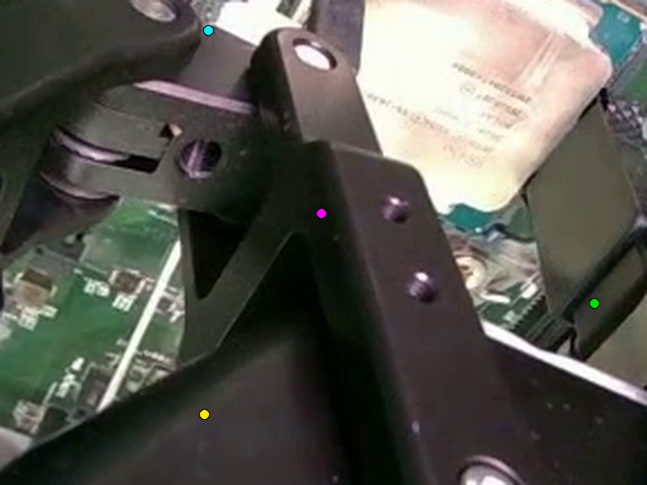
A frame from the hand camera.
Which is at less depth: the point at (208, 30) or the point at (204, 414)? The point at (204, 414).
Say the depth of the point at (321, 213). 84 mm.
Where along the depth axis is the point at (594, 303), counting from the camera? 124 mm.
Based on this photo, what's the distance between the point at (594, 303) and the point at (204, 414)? 73 mm.
